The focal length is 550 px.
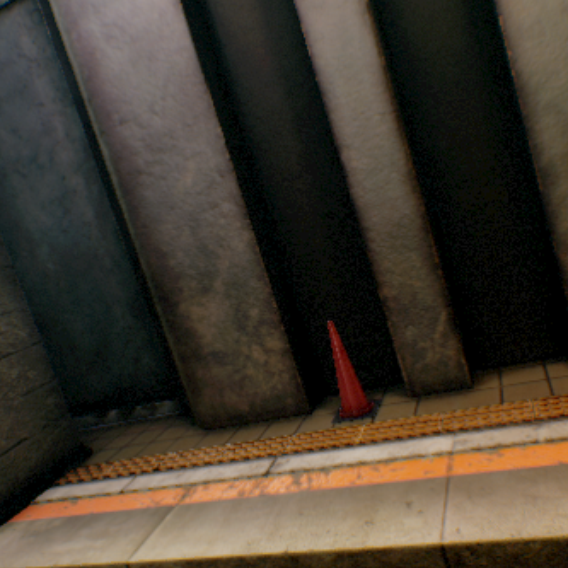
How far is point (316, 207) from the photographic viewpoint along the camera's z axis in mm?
4912

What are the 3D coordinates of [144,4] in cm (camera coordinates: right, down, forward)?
(-118, -235, 465)

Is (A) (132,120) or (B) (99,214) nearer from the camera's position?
(A) (132,120)

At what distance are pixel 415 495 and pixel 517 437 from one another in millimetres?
806

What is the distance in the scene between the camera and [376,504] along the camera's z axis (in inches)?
127

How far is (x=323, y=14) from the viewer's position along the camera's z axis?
4.19 metres

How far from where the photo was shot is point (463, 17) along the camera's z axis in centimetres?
420

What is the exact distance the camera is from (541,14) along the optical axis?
373cm

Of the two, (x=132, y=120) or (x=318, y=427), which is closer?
(x=318, y=427)

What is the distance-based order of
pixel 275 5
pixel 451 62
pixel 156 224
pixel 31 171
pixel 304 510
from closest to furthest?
pixel 304 510, pixel 451 62, pixel 275 5, pixel 156 224, pixel 31 171

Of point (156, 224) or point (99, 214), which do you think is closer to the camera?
point (156, 224)

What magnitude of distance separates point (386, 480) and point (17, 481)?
3.50 meters

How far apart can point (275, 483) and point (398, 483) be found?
94 centimetres

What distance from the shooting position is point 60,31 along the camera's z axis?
512 cm

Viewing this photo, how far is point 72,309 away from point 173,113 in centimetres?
310

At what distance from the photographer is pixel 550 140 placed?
3.87 meters

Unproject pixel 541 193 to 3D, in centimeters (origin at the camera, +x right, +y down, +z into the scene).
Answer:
(188, -66, 396)

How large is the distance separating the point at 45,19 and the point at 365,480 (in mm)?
5327

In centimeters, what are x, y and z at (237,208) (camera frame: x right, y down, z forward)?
(-40, -65, 477)

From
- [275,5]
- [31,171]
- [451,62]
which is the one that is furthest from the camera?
[31,171]

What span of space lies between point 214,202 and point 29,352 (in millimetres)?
2459

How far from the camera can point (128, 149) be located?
16.4ft

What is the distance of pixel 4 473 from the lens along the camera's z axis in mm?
4901
